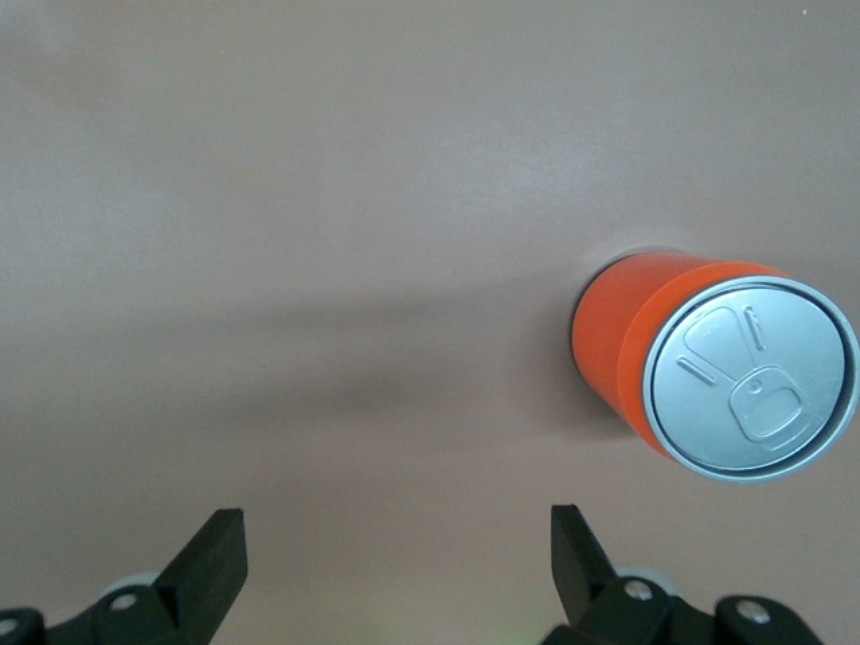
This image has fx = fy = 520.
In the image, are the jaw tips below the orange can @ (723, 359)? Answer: yes
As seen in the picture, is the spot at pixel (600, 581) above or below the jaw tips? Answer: below
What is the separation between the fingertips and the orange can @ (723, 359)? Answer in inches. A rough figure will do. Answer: approximately 13 inches
